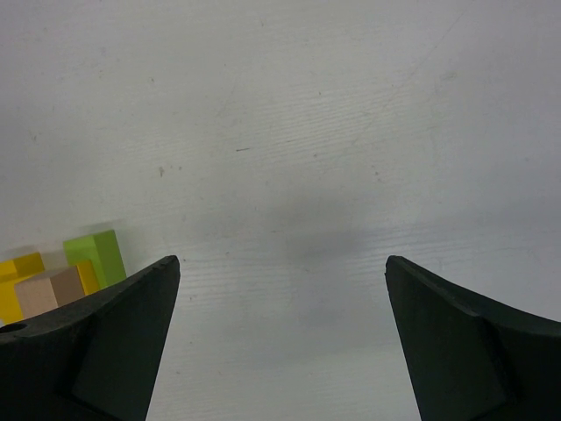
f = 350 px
<question>Cropping away the half of the image with the plain brown cube at pixel (49, 289), which half would be kept, left or right?
A. right
B. left</question>
<answer>A.</answer>
<question>If someone blew on the green block at pixel (98, 247) from the side facing away from the middle of the photo, which way would it drift in the image, right or left?
A. left
B. right</question>
<answer>B.</answer>
